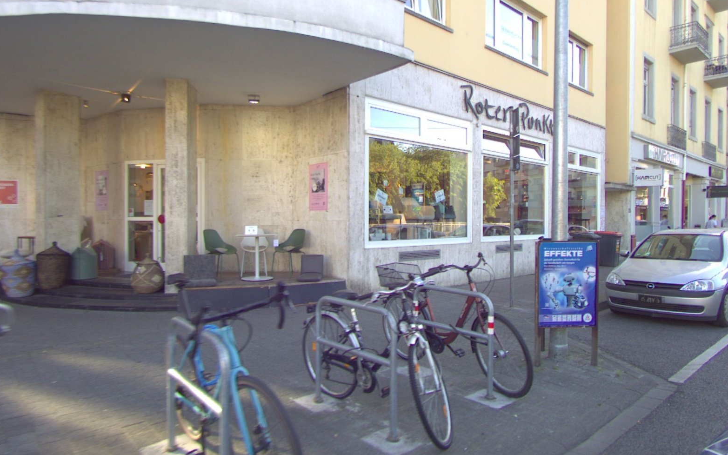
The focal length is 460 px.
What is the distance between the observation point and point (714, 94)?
24.9 meters

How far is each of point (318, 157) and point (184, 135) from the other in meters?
2.37

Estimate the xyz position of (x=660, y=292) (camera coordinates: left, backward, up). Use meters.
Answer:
(-4.46, -7.15, -0.94)

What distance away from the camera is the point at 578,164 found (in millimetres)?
13830

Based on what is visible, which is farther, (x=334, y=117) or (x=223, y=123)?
(x=223, y=123)

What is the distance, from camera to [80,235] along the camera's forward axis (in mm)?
10278

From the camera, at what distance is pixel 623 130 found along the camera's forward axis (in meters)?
17.0

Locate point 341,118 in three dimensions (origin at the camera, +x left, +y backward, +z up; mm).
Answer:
(398, -7933, 1816)

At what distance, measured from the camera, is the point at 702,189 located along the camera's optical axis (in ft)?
81.5

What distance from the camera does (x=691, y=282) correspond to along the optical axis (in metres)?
7.06

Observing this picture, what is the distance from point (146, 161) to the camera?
9.18m

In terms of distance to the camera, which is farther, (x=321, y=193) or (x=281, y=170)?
(x=281, y=170)

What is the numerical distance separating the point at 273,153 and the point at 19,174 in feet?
19.0

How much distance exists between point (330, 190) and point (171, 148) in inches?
107

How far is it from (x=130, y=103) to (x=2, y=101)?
2562 mm

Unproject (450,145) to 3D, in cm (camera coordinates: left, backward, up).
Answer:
(-182, -977, 167)

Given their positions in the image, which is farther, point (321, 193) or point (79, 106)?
point (79, 106)

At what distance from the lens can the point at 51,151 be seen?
26.0ft

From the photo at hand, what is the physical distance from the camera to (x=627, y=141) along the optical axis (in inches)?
668

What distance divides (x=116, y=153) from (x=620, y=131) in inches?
649

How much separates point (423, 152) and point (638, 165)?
7834mm
